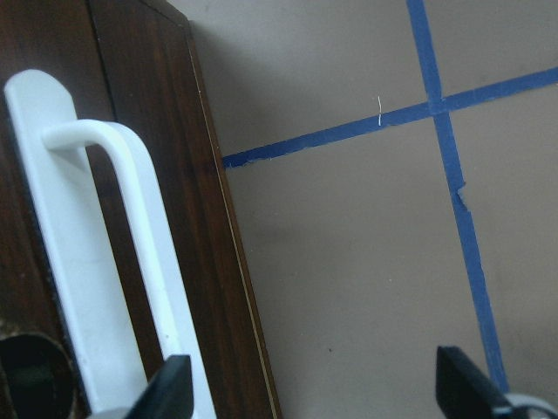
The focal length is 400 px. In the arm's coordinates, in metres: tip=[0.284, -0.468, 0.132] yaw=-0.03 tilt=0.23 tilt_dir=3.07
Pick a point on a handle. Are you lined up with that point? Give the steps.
Handle: at (53, 140)
Going straight down, the gripper lands at: (340, 275)
Gap right in the image ≈ -0.082 m
Gap up in the image ≈ 0.086 m
Image right, in the arm's axes = (cos(yaw), sin(yaw)) = (cos(-0.03), sin(-0.03)) = (1.000, -0.030)
Image up, in the arm's axes = (-sin(yaw), cos(yaw)) = (0.030, 1.000)
Move = gap right × image right + gap up × image up = -0.082 × (1.000, -0.030) + 0.086 × (0.030, 1.000) = (-0.079, 0.088) m
Target = tip + move = (0.284, -0.468) + (-0.079, 0.088) = (0.205, -0.380) m
Length of the move = √((-0.079)² + 0.088²) = 0.118 m
Lined up (within 0.02 m)? 0.118 ≥ 0.02, so no
